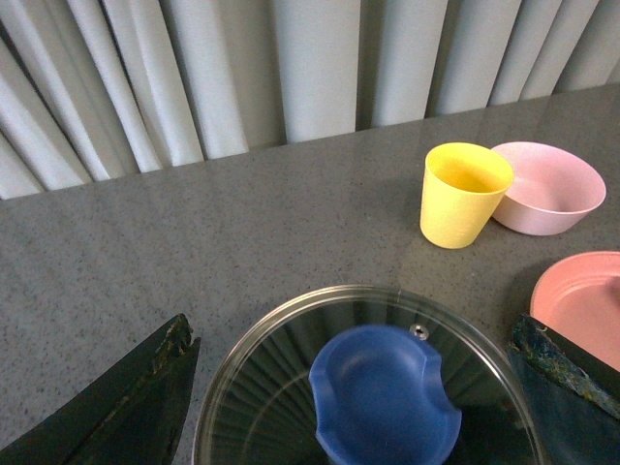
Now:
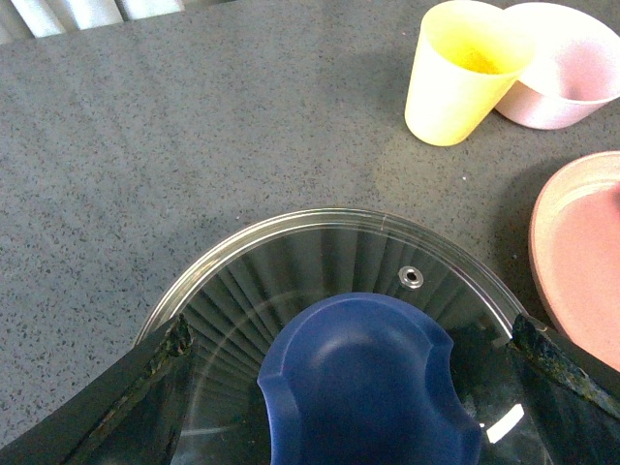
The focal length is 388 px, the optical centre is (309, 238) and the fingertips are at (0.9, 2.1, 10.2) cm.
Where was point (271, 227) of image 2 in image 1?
[310, 299]
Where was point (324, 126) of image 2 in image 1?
[354, 234]
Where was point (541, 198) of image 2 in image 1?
[537, 286]
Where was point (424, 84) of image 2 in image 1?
[432, 201]
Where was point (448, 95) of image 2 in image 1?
[450, 208]
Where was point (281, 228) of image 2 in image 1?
[318, 299]
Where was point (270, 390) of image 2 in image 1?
[316, 382]
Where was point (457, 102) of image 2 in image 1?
[458, 213]
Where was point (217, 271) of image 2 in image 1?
[265, 337]
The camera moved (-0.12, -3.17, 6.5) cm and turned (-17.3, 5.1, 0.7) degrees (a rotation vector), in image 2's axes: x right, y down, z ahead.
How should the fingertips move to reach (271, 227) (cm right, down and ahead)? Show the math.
Match in image 1: (310, 299)
Lens distortion: small
Without the rotation = (310, 299) rotated by (17.3, -5.1, -0.7) degrees = (275, 181)
Parallax in y = 181 − 227 = -46 px
Pixels from centre = 181 − 238 = -57 px
Depth = (focal length × move down − pixels from centre × move ahead) ÷ parallax = (388 × (-3.17) − (-57) × 6.5) ÷ (-46) = (-1229.96 − (-370.5)) ÷ (-46) = -859.46 ÷ (-46) = 18.7 cm
Right of the camera = (x − centre x) × depth ÷ focal length = (271 − 309) × 18.7 ÷ 388 = -1.8 cm
Down from the camera = (y − centre y) × depth ÷ focal length = (227 − 238) × 18.7 ÷ 388 = -0.5 cm
From the fingertips = (right, down, depth) − fingertips = (-1.8, -0.5, 18.7) − (0.9, 2.1, 10.2) = (-2.7, -2.6, 8.5) cm
Between the fingers? no
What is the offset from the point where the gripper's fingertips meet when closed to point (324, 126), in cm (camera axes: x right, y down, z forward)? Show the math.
Match in image 1: (354, 234)
Lens distortion: small
Without the rotation = (354, 234) rotated by (17.3, -5.1, -0.7) degrees = (320, 113)
Parallax in y = 113 − 126 = -13 px
Pixels from centre = 113 − 238 = -125 px
Depth = (focal length × move down − pixels from centre × move ahead) ÷ parallax = (388 × (-3.17) − (-125) × 6.5) ÷ (-13) = (-1229.96 − (-812.5)) ÷ (-13) = -417.46 ÷ (-13) = 32.1 cm
Right of the camera = (x − centre x) × depth ÷ focal length = (324 − 309) × 32.1 ÷ 388 = 1.2 cm
Down from the camera = (y − centre y) × depth ÷ focal length = (126 − 238) × 32.1 ÷ 388 = -9.3 cm
From the fingertips = (right, down, depth) − fingertips = (1.2, -9.3, 32.1) − (0.9, 2.1, 10.2) = (0.3, -11.4, 21.9) cm
Between the fingers? no
